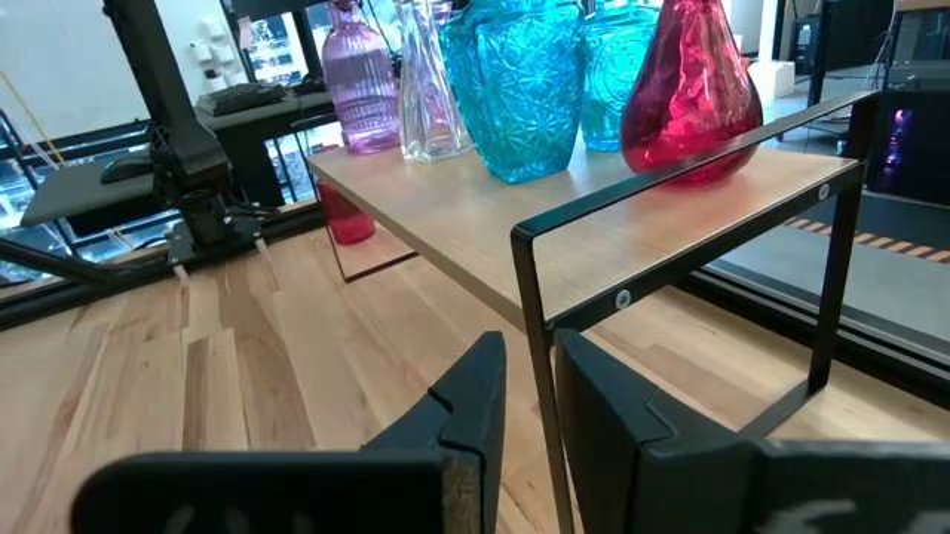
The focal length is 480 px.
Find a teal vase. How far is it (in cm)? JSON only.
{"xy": [512, 52], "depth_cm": 25.2}
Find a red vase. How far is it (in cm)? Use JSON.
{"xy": [693, 106], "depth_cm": 22.6}
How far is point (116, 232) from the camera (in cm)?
94.0
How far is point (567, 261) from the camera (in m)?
0.20
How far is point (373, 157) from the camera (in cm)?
43.0
